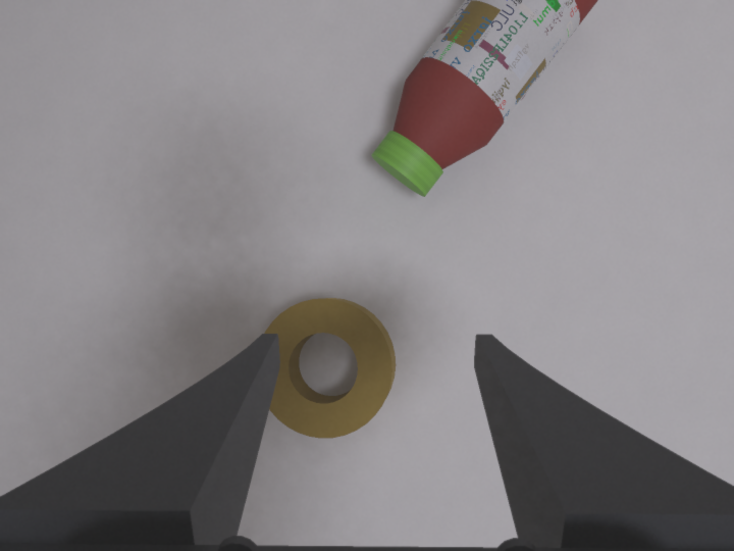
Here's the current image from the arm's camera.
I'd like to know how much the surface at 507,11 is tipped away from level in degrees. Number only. 2
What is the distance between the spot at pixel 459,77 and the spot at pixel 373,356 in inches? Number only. 5
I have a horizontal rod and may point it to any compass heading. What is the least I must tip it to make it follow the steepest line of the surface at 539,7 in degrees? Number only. 21
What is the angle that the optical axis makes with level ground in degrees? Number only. 82
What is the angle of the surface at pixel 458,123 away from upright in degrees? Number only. 53
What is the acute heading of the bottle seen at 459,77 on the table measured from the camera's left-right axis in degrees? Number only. 52
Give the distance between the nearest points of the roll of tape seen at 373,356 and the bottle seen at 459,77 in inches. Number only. 2
